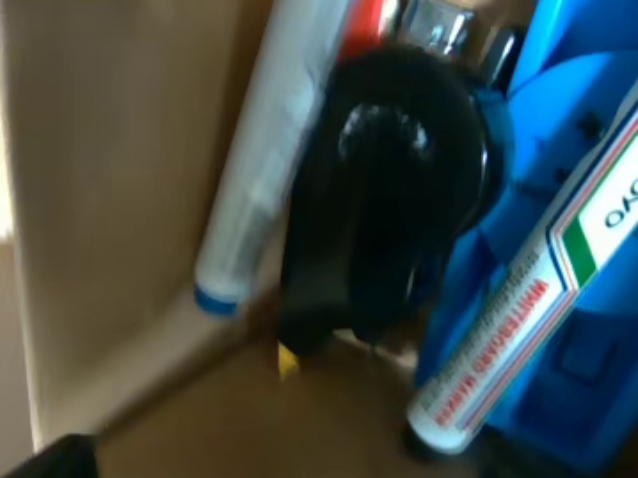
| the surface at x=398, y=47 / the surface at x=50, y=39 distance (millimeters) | 67 |
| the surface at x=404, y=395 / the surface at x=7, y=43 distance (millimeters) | 133 |
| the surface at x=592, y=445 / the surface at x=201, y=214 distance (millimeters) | 113 |
